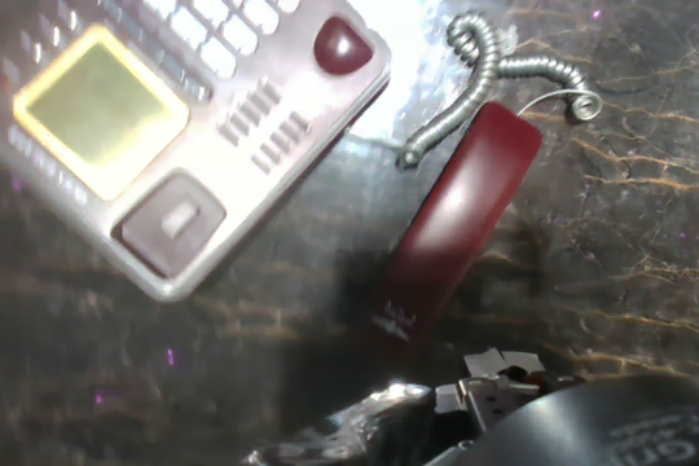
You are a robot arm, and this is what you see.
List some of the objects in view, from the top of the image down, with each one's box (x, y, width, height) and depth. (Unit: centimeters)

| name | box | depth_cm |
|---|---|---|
| gray coiled phone cord | [397, 13, 205, 155] | 39.3 |
| red telephone handset | [357, 104, 185, 256] | 38.6 |

